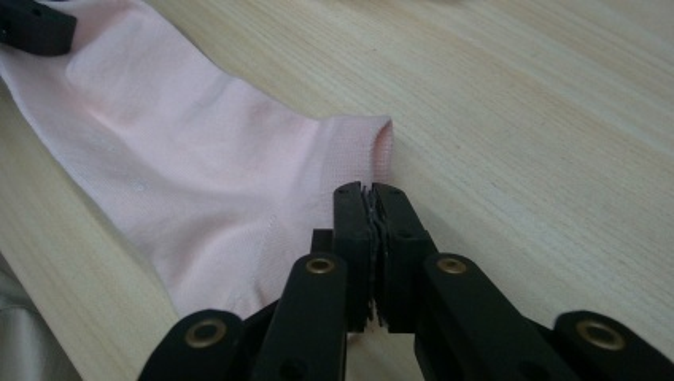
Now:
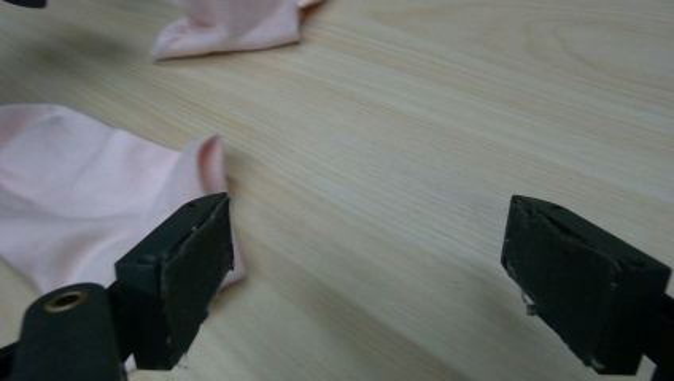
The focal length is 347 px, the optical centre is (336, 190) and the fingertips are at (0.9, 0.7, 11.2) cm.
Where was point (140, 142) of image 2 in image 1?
[264, 99]
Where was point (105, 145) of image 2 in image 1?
[218, 95]
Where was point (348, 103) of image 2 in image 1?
[533, 98]
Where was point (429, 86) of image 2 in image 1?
[642, 96]
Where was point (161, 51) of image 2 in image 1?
out of view
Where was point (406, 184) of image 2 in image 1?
[605, 224]
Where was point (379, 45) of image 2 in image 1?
[574, 21]
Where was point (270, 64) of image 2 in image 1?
[423, 16]
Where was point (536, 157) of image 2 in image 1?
out of view
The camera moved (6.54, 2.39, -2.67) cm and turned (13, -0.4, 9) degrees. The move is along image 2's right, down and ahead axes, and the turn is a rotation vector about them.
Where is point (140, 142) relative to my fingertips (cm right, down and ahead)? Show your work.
Match in image 1: (264, 99)
Lens distortion: small
Corrected for the turn = (264, 99) rotated by (-13, 0.4, -9) degrees = (262, 191)
Parallax in x = 262 - 140 = 122 px
Pixels from centre = 262 - 336 = -74 px
Depth = (focal length * move right - pixels from centre * move ahead) / parallax = (347 * 6.54 - (-74) * (-2.67)) / 122 = (2269.38 - 197.58) / 122 = 2071.8 / 122 = 17.0 cm
Right of the camera = (x - centre x) * depth / focal length = (140 - 336) * 17.0 / 347 = -9.6 cm
Down from the camera = (y - centre y) * depth / focal length = (142 - 190) * 17.0 / 347 = -2.4 cm
Offset = (right, down, depth) - fingertips = (-9.6, -2.4, 17.0) - (0.9, 0.7, 11.2) = (-10.5, -3.1, 5.8) cm
Between the fingers? no
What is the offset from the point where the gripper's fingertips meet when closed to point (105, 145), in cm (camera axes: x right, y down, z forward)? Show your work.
Match in image 1: (218, 95)
Lens distortion: small
Corrected for the turn = (218, 95) rotated by (-13, 0.4, -9) degrees = (217, 194)
Parallax in x = 217 - 105 = 112 px
Pixels from centre = 217 - 336 = -119 px
Depth = (focal length * move right - pixels from centre * move ahead) / parallax = (347 * 6.54 - (-119) * (-2.67)) / 112 = (2269.38 - 317.73) / 112 = 1951.65 / 112 = 17.4 cm
Right of the camera = (x - centre x) * depth / focal length = (105 - 336) * 17.4 / 347 = -11.6 cm
Down from the camera = (y - centre y) * depth / focal length = (145 - 190) * 17.4 / 347 = -2.3 cm
Offset = (right, down, depth) - fingertips = (-11.6, -2.3, 17.4) - (0.9, 0.7, 11.2) = (-12.5, -3.0, 6.2) cm
Between the fingers? no
